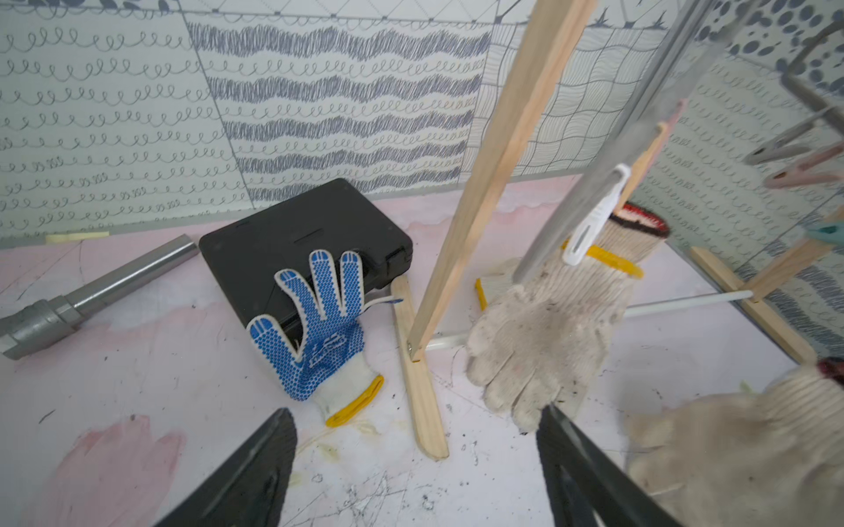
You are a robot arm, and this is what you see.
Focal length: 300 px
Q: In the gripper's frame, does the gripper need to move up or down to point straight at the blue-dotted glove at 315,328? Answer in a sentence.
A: In the end effector's frame, pointing straight at the blue-dotted glove at 315,328 requires the gripper to move down.
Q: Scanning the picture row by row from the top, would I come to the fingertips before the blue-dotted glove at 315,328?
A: No.
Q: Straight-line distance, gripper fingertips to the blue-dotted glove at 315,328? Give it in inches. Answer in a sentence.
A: The gap from the gripper tips to the blue-dotted glove at 315,328 is around 10.3 inches.
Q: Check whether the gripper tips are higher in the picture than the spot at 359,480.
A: Yes.
